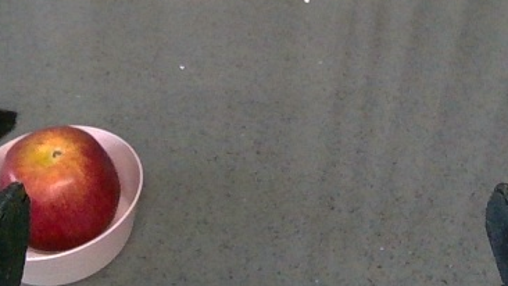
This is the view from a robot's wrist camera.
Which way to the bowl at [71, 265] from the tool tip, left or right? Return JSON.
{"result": "left"}
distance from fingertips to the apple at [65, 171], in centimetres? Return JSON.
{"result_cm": 26.7}
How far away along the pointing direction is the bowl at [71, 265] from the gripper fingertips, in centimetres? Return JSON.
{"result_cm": 16.0}
